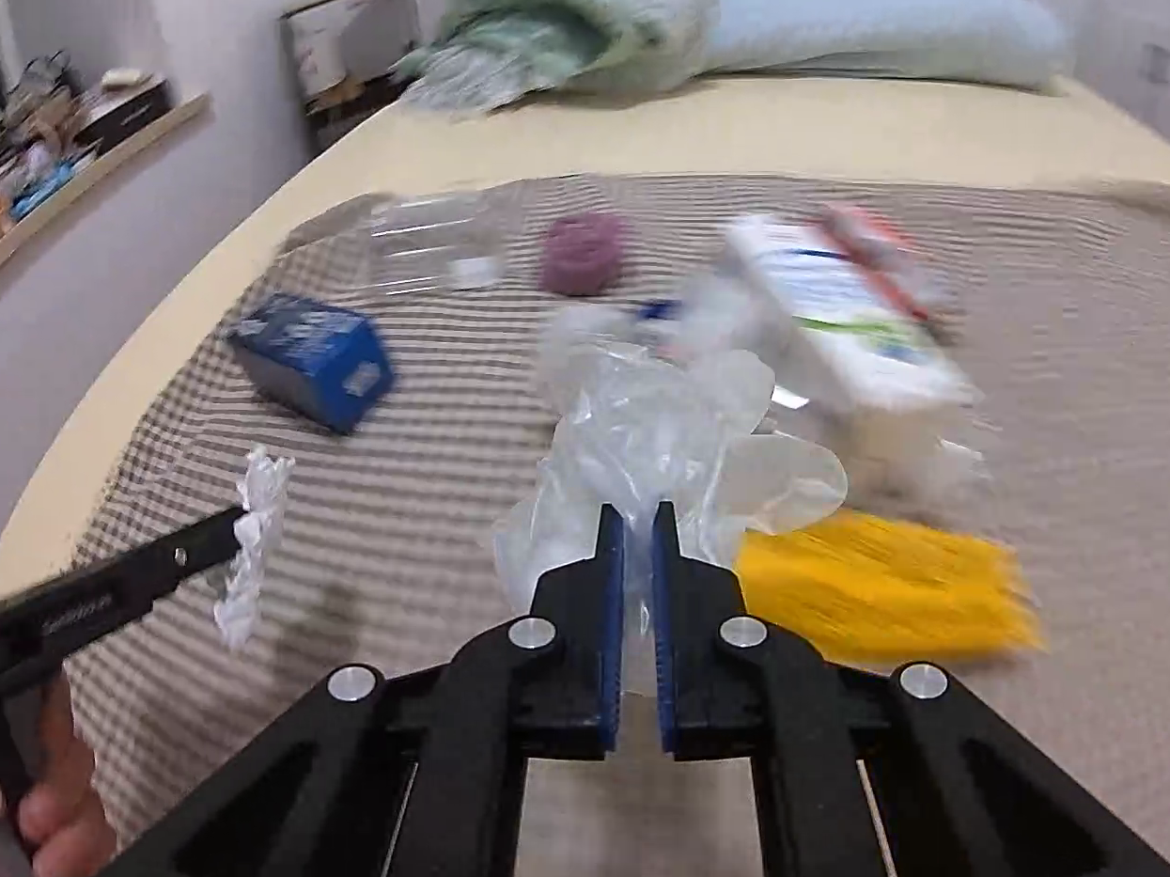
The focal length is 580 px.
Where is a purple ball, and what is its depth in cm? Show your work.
Position in the image: (584, 254)
Endpoints: (541, 251), (626, 256)
Apparent size = √((626 - 541)² + (256 - 251)²) = 85 px
Real size ≈ 6.6 cm
Depth = focal length · real size / apparent size = 580 · 6.6 / 85 = 45.0 cm
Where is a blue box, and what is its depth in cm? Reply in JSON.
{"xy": [314, 357], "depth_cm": 32.1}
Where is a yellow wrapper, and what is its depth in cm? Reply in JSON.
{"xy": [887, 583], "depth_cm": 22.8}
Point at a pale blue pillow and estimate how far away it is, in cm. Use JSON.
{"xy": [887, 23], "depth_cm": 87.2}
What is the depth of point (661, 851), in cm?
16.7
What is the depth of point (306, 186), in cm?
75.8
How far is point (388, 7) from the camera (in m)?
1.397
